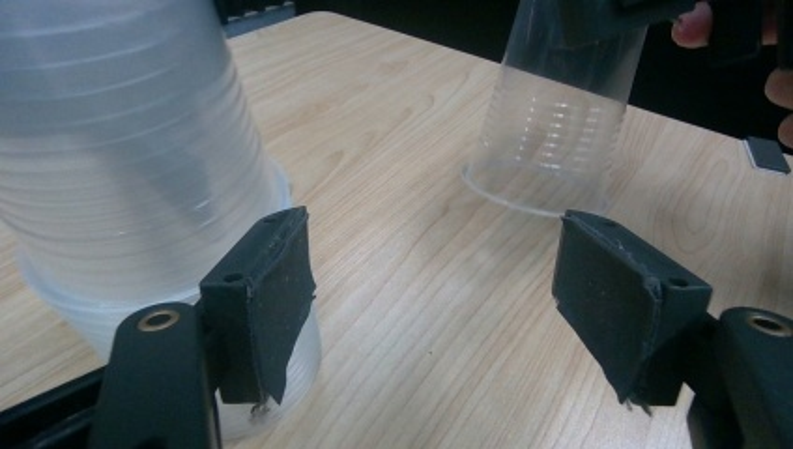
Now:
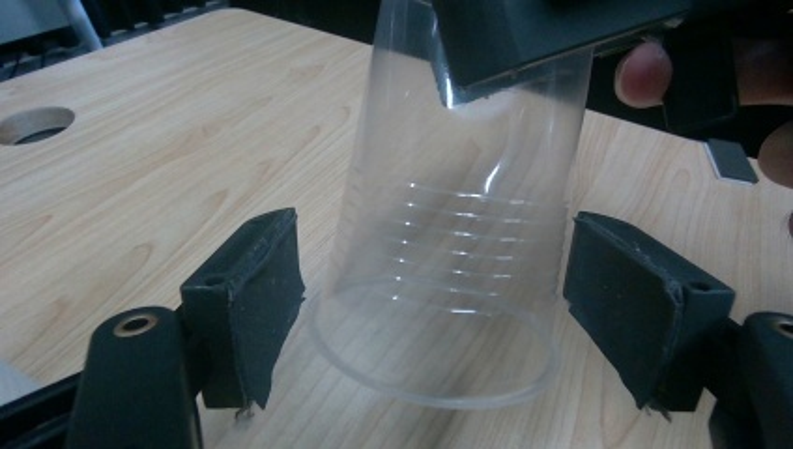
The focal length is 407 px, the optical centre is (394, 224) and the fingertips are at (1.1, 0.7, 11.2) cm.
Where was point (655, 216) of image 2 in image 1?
[694, 194]
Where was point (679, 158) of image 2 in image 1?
[720, 150]
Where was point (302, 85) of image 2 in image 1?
[391, 76]
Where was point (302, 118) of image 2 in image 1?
[395, 102]
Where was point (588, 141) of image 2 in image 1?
[639, 131]
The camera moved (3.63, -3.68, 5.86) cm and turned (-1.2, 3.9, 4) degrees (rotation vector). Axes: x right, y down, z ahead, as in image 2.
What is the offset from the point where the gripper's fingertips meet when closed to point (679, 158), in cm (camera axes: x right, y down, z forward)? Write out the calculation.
In image 1: (720, 150)
Lens distortion: small
With the camera's turn undone = (720, 150) rotated by (1.2, -3.9, -4) degrees = (672, 124)
Parallax in y = 124 − 158 = -34 px
Pixels from centre = 124 − 224 = -100 px
Depth = (focal length × move down − pixels from centre × move ahead) / parallax = (407 × (-3.68) − (-100) × 5.86) / (-34) = (-1497.76 − (-586)) / (-34) = -911.76 / (-34) = 26.8 cm
Right of the camera ≈ 19.0 cm
Down from the camera ≈ -4.4 cm
Offset = (right, down, depth) − fingertips = (19.0, -4.4, 26.8) − (1.1, 0.7, 11.2) = (17.9, -5.1, 15.6) cm
Would the fingertips close on that exact spot? no
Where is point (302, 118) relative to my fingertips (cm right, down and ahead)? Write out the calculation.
In image 1: (395, 102)
Lens distortion: small
With the camera's turn undone = (395, 102) rotated by (1.2, -3.9, -4) degrees = (358, 93)
Parallax in x = 358 − 302 = 56 px
Pixels from centre = 358 − 394 = -36 px
Depth = (focal length × move right − pixels from centre × move ahead) / parallax = (407 × 3.63 − (-36) × 5.86) / 56 = (1477.41 − (-210.96)) / 56 = 1688.37 / 56 = 30.1 cm
Right of the camera = (x − centre x) × depth / focal length = (302 − 394) × 30.1 / 407 = -6.8 cm
Down from the camera = (y − centre y) × depth / focal length = (118 − 224) × 30.1 / 407 = -7.8 cm
Offset = (right, down, depth) − fingertips = (-6.8, -7.8, 30.1) − (1.1, 0.7, 11.2) = (-7.9, -8.5, 18.9) cm
Would the fingertips close on that exact spot? no
